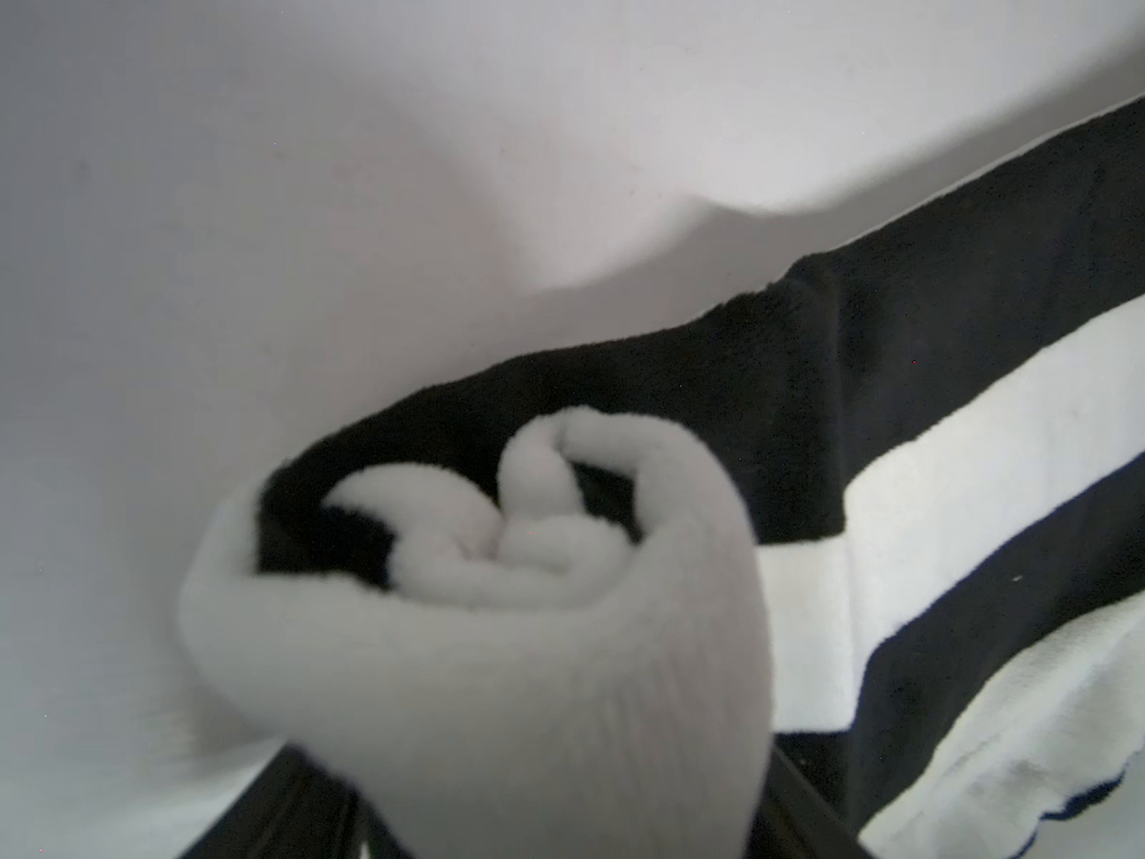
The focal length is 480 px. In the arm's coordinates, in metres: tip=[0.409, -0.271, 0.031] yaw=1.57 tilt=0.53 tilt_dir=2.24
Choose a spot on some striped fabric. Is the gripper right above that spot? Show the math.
Striped fabric: pixel (955, 406)
Where the gripper would land: (501, 643)
Offset right in the picture: about 0.132 m
Offset up in the picture: about 0.046 m
Picture right, in the arm's axes = (cos(yaw), sin(yaw)) = (cos(1.57), sin(1.57)) = (0.001, 1.000)
Picture up, in the arm's axes = (-sin(yaw), cos(yaw)) = (-1.000, 0.001)
Move = offset right * picture right + offset up * picture up = 0.132 * (0.001, 1.000) + 0.046 * (-1.000, 0.001) = (-0.046, 0.132) m
Goal = tip + move = (0.409, -0.271) + (-0.046, 0.132) = (0.363, -0.139) m
Distance to move = sqrt((-0.046)^2 + 0.132^2) = 0.140 m
Lined up (within 0.02 m)? 0.140 >= 0.02, so no
